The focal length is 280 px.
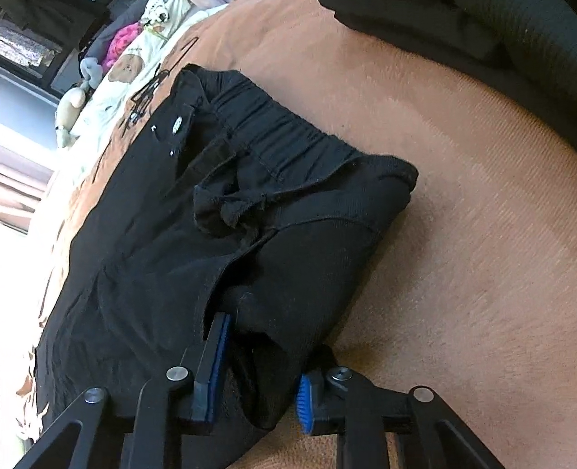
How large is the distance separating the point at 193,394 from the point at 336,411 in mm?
39

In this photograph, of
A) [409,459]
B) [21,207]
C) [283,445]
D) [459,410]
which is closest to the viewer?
[409,459]

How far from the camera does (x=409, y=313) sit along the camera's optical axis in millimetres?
124

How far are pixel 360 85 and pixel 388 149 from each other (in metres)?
0.07

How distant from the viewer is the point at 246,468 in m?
0.13

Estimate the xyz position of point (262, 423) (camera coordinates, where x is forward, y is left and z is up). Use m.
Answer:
(0.098, 0.009, -0.079)

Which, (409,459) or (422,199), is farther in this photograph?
(422,199)

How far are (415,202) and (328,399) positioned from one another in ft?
0.38

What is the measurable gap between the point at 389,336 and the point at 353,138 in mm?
129

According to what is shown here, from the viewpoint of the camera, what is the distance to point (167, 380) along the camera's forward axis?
2.56 inches

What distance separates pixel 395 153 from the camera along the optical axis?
0.16 metres

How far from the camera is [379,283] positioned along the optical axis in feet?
0.45

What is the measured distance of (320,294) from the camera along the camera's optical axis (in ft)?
0.34

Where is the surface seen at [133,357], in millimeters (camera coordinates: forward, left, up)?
(174, 117, -93)

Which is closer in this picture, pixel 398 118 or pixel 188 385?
pixel 188 385

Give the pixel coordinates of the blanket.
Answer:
[486, 217]

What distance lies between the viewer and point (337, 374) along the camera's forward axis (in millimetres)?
73

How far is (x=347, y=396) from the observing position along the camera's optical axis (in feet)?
0.21
